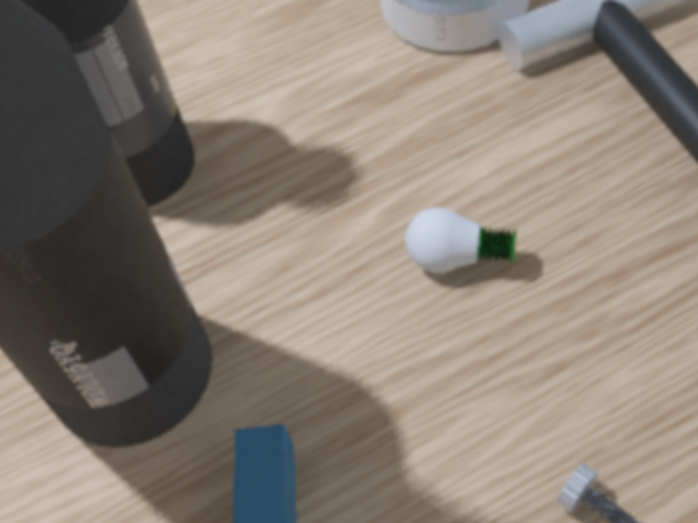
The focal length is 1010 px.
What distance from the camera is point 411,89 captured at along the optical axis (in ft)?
1.801

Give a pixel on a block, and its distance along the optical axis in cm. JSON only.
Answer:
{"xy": [264, 501], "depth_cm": 40.1}

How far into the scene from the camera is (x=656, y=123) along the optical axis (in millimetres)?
515

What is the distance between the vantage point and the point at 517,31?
527mm

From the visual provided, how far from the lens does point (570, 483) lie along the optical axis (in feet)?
1.301

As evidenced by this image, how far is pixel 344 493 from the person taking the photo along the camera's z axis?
0.425m

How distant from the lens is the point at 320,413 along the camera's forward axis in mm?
447

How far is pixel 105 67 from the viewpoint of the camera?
17.58 inches
